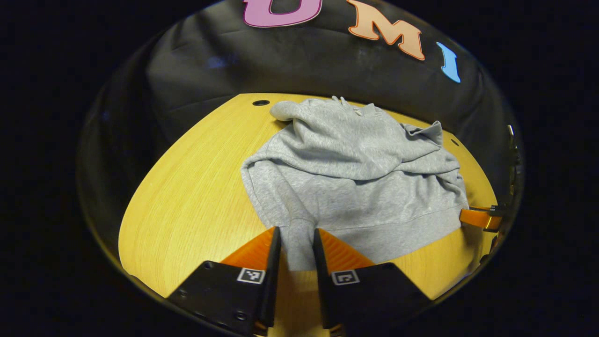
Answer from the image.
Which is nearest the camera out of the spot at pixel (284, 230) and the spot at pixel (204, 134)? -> the spot at pixel (284, 230)
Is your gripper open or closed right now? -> My gripper is open, with a gap between its two fingers.
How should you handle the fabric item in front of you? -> Pinch an edge of the cloth firmly and lift it slowly so that it doesn't bunch up or drag.
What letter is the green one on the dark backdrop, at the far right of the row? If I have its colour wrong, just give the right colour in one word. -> Blue
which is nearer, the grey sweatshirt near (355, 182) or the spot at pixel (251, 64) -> the grey sweatshirt near (355, 182)
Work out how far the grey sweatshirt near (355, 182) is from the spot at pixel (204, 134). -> around 0.332 m
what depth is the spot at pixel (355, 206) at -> around 0.169 m
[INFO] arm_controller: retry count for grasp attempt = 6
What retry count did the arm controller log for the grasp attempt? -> 6 retries
